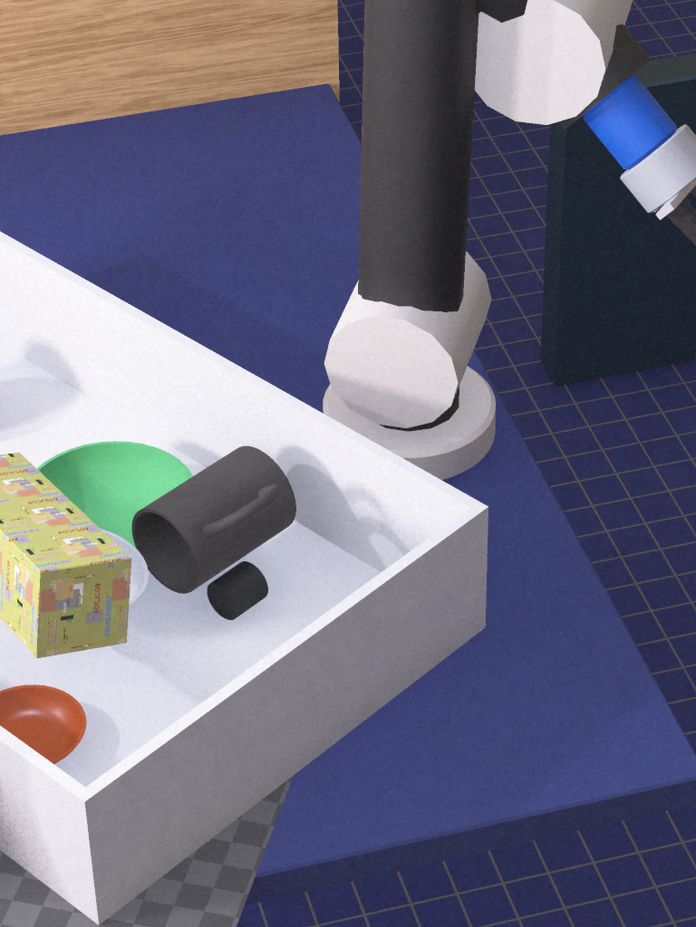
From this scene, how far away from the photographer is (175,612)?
196.2cm

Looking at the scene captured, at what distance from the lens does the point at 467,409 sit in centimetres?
210.3

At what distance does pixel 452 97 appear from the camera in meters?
1.89

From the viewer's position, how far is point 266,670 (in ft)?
5.72

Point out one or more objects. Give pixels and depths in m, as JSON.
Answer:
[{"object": "mug", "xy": [214, 519], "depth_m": 1.912}, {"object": "bowl", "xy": [43, 719], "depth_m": 1.868}]

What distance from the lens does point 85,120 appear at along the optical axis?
2.53 m

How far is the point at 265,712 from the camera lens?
1765 mm

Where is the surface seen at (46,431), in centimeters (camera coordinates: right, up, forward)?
(-25.3, 2.7, 214.0)

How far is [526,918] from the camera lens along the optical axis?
8.590 feet

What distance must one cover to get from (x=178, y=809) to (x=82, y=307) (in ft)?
1.76

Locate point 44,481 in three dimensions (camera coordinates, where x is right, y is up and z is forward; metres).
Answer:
(-0.222, -0.013, 1.866)

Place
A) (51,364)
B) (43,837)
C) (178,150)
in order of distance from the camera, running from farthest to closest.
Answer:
(178,150) → (51,364) → (43,837)

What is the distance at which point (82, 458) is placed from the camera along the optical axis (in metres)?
2.06

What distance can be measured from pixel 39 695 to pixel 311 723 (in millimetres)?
209

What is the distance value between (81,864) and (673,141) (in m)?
0.70

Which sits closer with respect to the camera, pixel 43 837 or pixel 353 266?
pixel 43 837

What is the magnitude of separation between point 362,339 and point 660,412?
4.329 ft

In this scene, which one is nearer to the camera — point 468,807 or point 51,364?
point 468,807
